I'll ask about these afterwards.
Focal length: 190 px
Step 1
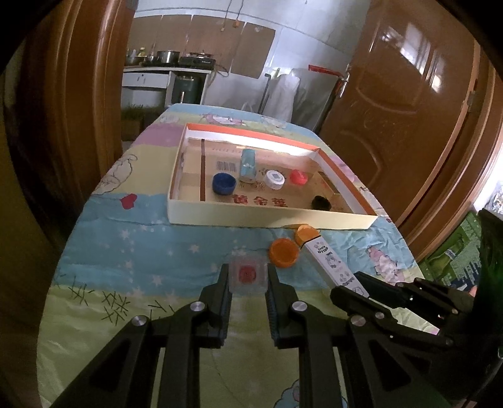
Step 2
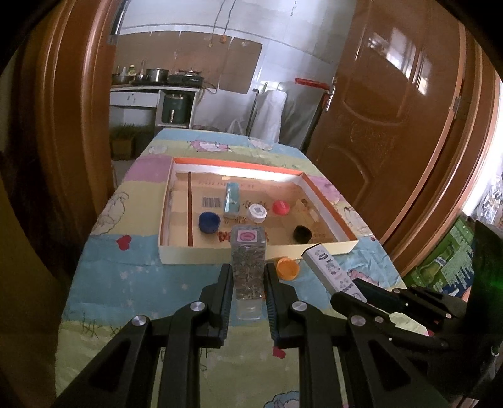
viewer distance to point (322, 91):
110 cm
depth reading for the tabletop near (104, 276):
16 cm
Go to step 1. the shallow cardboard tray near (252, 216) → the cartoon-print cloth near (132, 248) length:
12 cm
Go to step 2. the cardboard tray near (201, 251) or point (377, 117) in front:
The cardboard tray near (201, 251)
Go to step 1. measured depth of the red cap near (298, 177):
30 cm
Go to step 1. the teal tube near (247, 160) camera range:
29 cm
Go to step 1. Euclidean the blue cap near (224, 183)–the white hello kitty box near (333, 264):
16 cm
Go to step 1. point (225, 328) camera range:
8 cm
